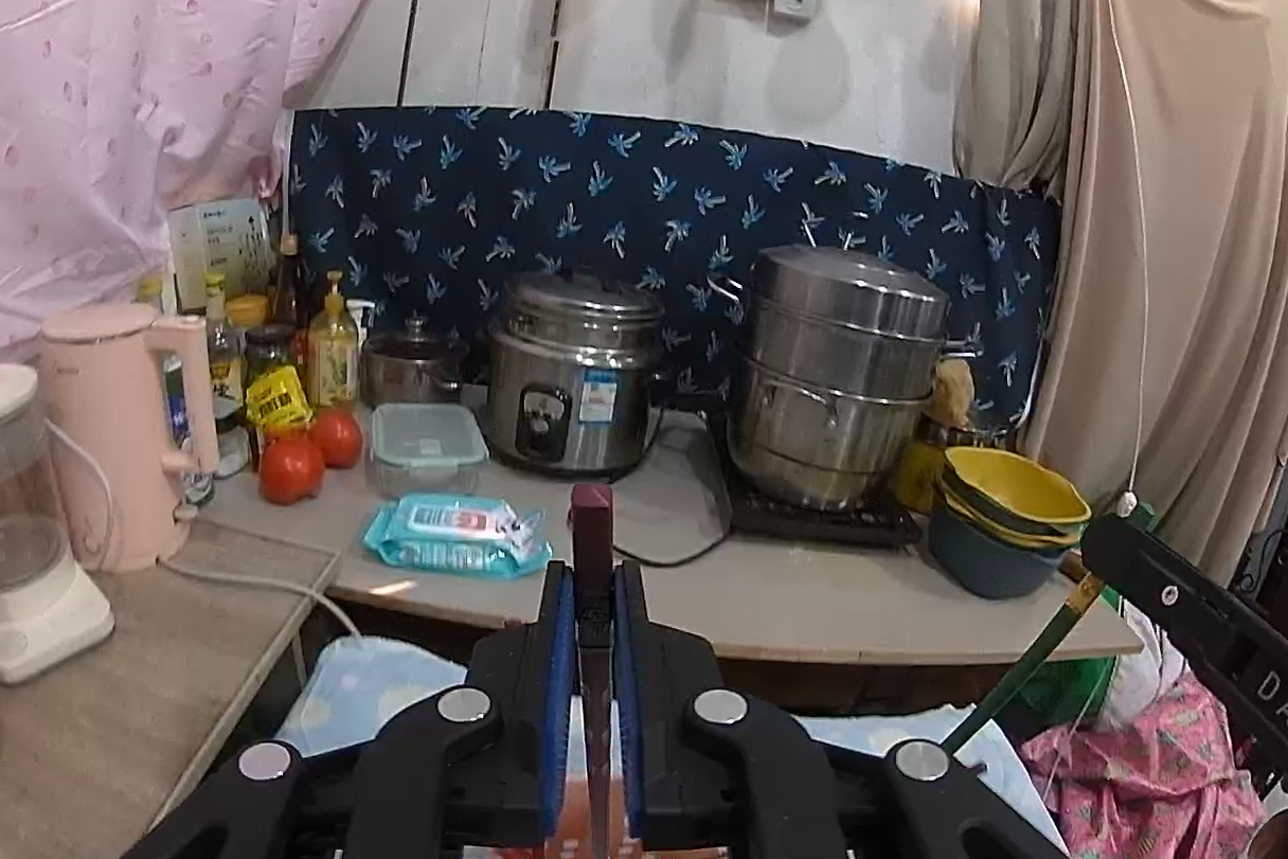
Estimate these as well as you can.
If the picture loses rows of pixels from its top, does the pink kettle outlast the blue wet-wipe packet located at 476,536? No.
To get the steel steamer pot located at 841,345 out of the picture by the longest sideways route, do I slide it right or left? Left.
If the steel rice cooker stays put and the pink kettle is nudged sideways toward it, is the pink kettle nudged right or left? Right.
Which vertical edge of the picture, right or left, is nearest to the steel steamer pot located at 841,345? Right.
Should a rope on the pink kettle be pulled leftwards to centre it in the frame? No.
